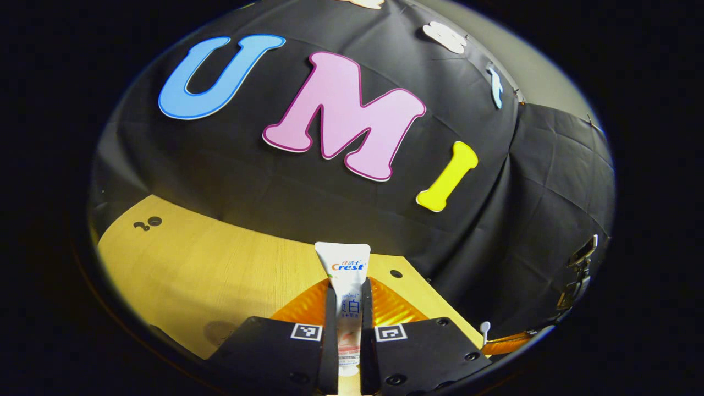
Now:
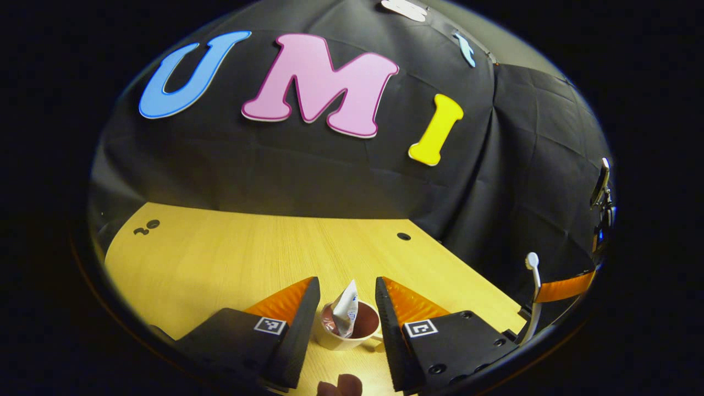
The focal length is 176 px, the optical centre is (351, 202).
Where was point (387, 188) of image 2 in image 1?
[388, 228]
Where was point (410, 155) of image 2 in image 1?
[417, 201]
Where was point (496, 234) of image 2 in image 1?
[484, 279]
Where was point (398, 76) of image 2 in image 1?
[423, 118]
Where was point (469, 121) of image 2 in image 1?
[481, 169]
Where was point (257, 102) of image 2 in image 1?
[280, 127]
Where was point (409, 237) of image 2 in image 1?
[401, 275]
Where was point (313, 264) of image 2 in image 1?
hidden
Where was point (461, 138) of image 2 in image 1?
[469, 185]
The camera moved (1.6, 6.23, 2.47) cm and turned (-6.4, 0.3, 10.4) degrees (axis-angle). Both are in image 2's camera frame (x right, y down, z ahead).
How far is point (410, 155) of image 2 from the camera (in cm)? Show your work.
Match in image 1: (417, 201)
Lens distortion: too large to triangulate
Depth: about 53.8 cm
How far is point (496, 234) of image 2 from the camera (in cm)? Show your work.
Match in image 1: (484, 279)
Lens distortion: too large to triangulate
Depth: about 61.8 cm
